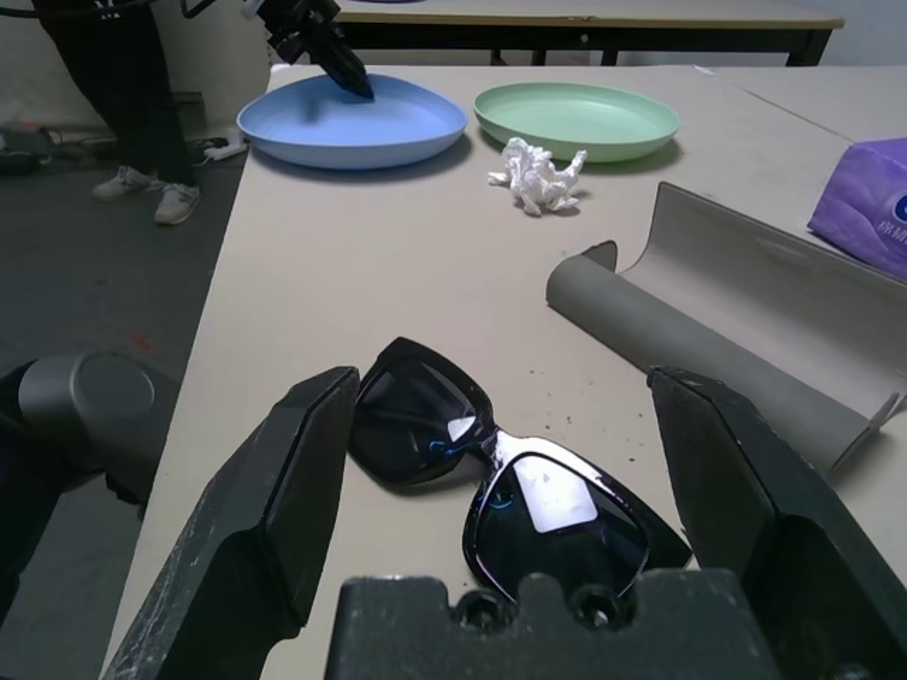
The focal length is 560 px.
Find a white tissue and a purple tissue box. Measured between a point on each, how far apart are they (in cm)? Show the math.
White tissue: at (530, 176), depth ≈ 37.5 cm
Purple tissue box: at (860, 211), depth ≈ 34.4 cm
Gap in the image plane ≈ 20.3 cm
Depth gap = 37.5 − 34.4 = 3.1 cm
Total distance = √(gap in the image plane² + depth gap²) = √(20.3² + 3.1²) = 20.5 cm
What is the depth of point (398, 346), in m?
0.24
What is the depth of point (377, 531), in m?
0.18
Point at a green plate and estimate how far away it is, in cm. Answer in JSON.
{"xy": [564, 119], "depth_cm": 53.7}
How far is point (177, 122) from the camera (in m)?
1.82
